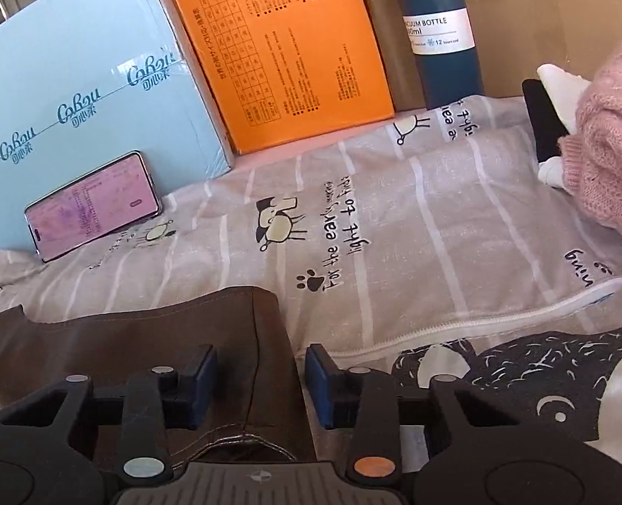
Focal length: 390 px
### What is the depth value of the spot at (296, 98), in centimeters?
The spot at (296, 98) sits 41 cm from the camera.

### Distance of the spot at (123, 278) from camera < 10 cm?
No.

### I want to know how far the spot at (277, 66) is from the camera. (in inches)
The spot at (277, 66) lies at roughly 15 in from the camera.

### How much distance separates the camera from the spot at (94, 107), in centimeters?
From the viewpoint of this photo, the spot at (94, 107) is 33 cm away.

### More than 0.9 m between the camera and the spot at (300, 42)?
No.

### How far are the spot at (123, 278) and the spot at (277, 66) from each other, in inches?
Between the spot at (123, 278) and the spot at (277, 66), the distance is 11 in.

